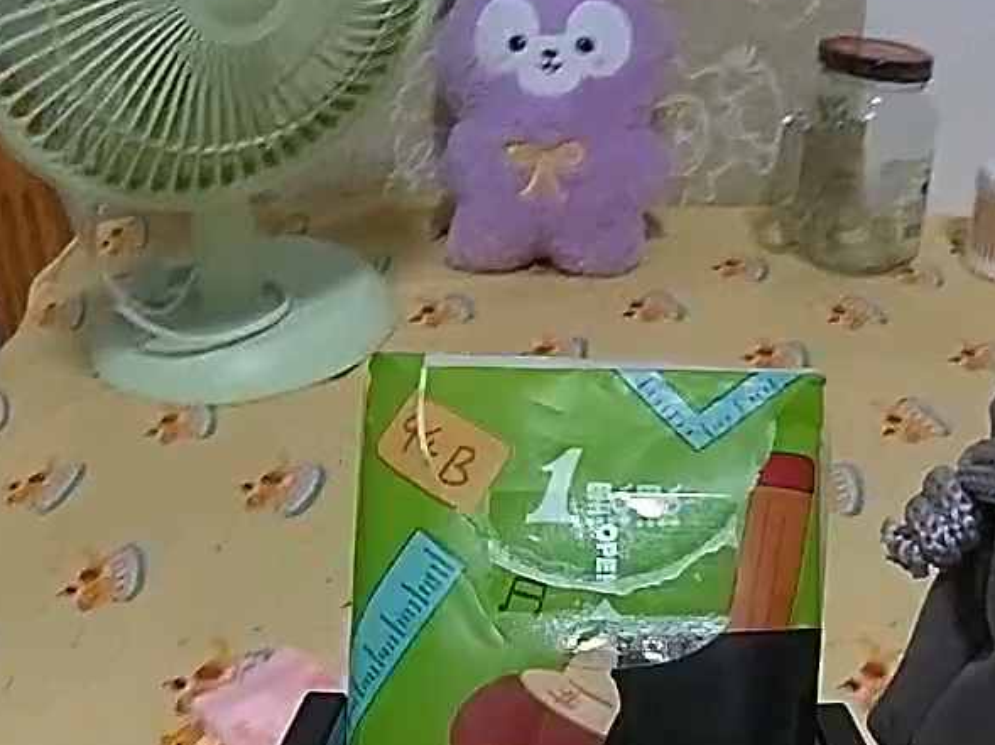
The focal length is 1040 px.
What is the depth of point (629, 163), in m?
0.59
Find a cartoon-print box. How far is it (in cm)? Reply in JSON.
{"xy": [588, 554], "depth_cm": 10.8}
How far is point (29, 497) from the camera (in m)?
0.42
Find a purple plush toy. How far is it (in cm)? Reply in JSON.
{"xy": [551, 51], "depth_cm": 56.8}
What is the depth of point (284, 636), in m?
0.36
